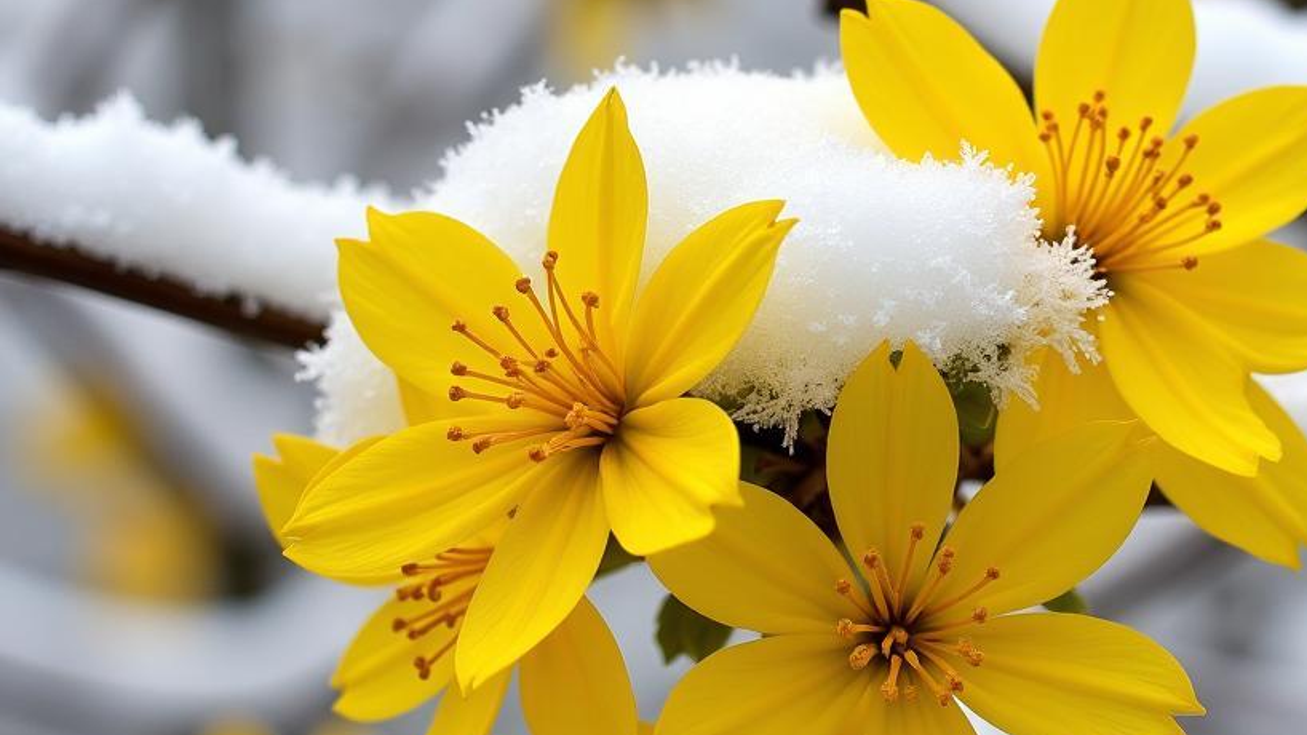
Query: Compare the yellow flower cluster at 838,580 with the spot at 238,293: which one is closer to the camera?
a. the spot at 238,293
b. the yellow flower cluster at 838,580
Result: b. the yellow flower cluster at 838,580
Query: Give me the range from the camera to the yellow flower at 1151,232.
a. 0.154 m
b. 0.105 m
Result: a. 0.154 m
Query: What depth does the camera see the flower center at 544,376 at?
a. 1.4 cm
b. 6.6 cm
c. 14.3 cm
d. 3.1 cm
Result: c. 14.3 cm
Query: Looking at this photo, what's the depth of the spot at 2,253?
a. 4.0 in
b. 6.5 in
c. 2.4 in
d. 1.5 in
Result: b. 6.5 in
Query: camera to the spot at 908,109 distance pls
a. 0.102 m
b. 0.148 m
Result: b. 0.148 m
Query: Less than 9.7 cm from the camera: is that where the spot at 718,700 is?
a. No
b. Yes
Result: a. No
